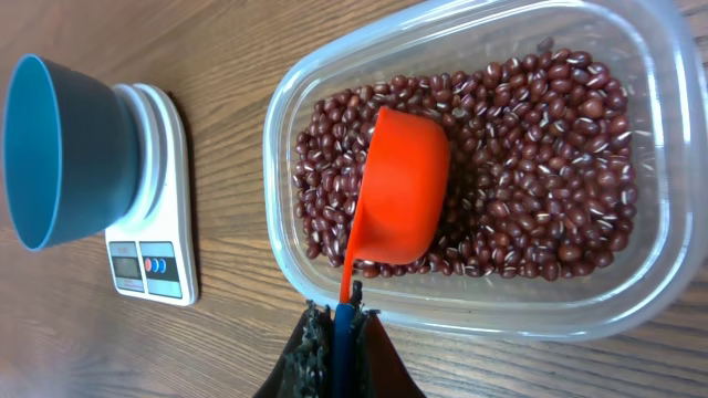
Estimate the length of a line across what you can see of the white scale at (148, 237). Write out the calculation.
Physical size ≈ 21.3 cm
Edge pixels: (137, 84), (154, 300)
Size in pixels = √((154 − 137)² + (300 − 84)²) = 217 px
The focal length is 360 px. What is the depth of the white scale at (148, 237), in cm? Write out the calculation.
Distance = focal length × physical size / size in pixels = 360 × 21.3 / 217 = 35.3 cm
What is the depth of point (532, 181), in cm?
14.5
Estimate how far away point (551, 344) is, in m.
0.17
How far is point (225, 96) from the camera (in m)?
0.32
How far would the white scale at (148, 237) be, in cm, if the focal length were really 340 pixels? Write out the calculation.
Distance = focal length × physical size / size in pixels = 340 × 21.3 / 217 = 33.4 cm
